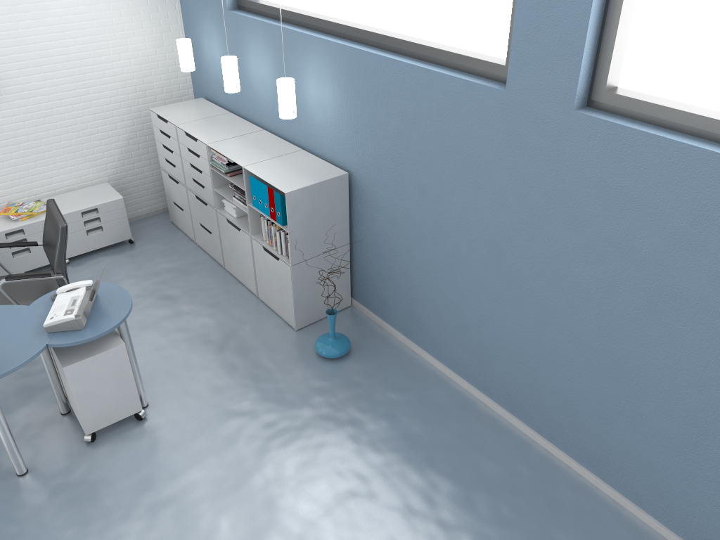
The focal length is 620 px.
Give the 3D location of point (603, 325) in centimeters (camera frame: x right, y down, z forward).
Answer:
(121, 28, 310)

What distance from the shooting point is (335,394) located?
13.6 ft

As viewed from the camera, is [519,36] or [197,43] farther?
[197,43]

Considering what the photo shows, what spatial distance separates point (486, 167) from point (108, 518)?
2776 millimetres

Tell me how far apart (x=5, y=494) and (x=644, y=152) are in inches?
147

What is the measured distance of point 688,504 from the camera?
10.0ft

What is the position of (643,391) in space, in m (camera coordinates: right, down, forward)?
(1.38, 0.60, 3.04)

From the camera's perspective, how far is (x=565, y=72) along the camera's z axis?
279 centimetres

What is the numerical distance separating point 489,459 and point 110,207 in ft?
12.9

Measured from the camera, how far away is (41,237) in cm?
532

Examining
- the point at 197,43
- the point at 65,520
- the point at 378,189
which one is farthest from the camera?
the point at 197,43

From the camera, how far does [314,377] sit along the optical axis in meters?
4.28

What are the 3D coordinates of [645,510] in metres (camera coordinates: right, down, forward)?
(1.51, 1.27, 3.29)

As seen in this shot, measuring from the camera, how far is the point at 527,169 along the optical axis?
124 inches

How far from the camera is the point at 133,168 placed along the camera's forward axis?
606 centimetres

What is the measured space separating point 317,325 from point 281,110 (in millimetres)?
1618

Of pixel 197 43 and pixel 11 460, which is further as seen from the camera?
pixel 197 43

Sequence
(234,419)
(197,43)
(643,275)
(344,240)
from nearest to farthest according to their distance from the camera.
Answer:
(643,275), (234,419), (344,240), (197,43)

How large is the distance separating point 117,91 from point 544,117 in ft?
13.7

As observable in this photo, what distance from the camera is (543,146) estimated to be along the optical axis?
3.03 metres

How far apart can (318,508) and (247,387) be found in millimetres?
1092

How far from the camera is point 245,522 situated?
131 inches

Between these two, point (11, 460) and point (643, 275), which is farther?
point (11, 460)
